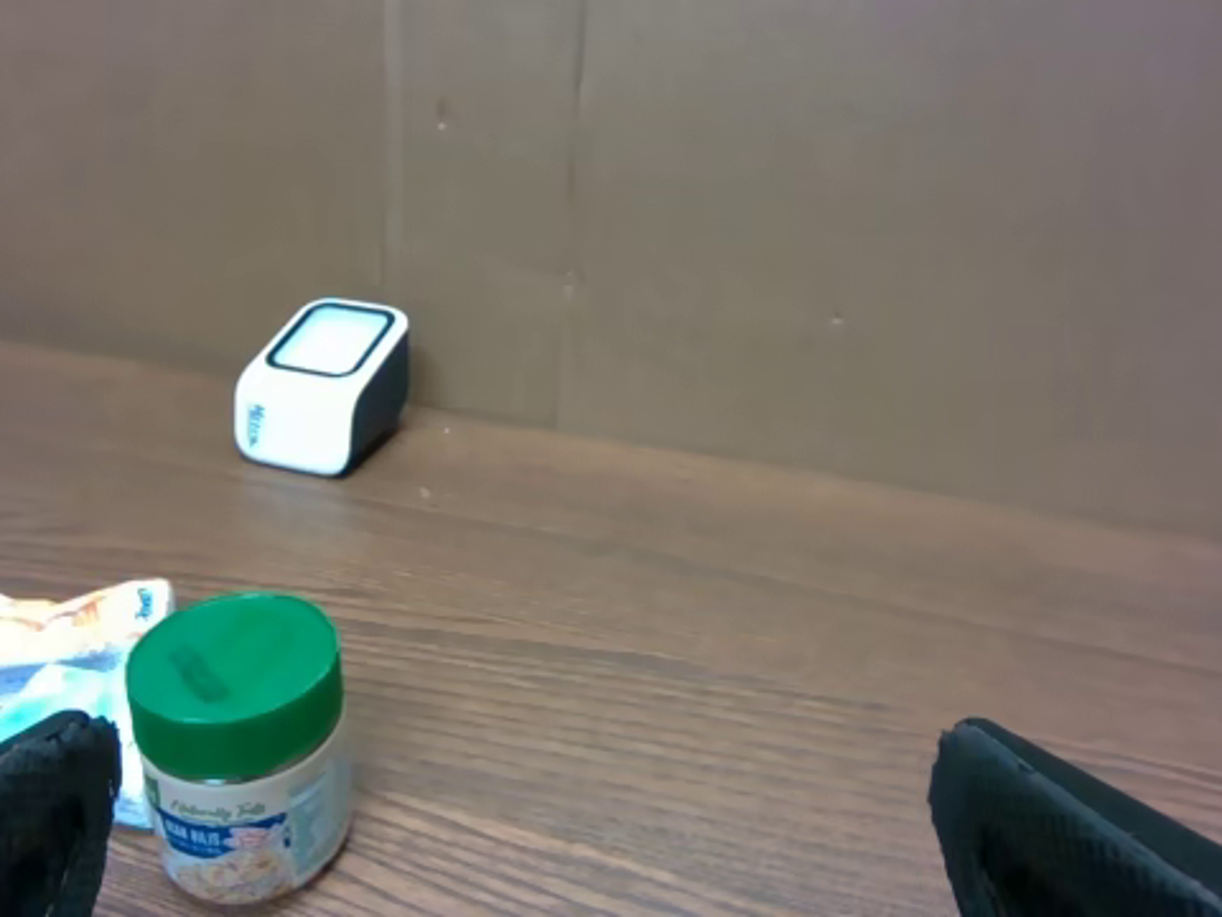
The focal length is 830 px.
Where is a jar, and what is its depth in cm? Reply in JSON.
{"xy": [235, 663], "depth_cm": 26.0}
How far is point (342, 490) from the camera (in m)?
0.541
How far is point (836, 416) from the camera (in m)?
0.589
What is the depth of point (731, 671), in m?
0.397
